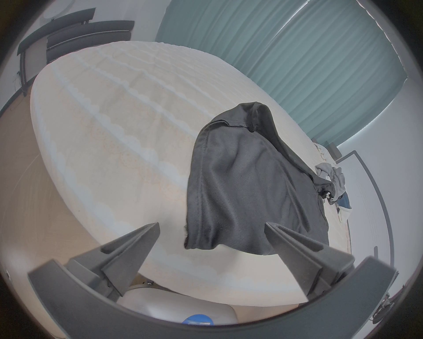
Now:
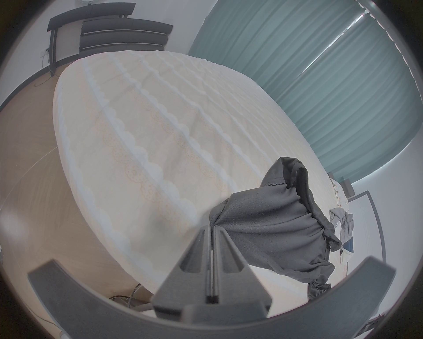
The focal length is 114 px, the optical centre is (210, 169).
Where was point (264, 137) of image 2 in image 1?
[219, 91]
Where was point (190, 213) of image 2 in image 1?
[117, 133]
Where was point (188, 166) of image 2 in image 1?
[124, 104]
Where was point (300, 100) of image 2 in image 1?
[271, 72]
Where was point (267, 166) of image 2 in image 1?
[219, 109]
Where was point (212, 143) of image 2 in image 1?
[151, 91]
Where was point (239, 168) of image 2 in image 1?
[180, 106]
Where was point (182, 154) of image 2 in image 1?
[120, 98]
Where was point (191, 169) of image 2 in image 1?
[126, 106]
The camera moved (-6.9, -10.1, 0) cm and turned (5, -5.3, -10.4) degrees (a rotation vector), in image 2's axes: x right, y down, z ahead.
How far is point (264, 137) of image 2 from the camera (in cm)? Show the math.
In image 1: (219, 91)
Lens distortion: too large to triangulate
Depth by eye: about 32.1 cm
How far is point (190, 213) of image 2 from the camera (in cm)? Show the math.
In image 1: (117, 133)
Lens distortion: too large to triangulate
Depth by eye: about 12.4 cm
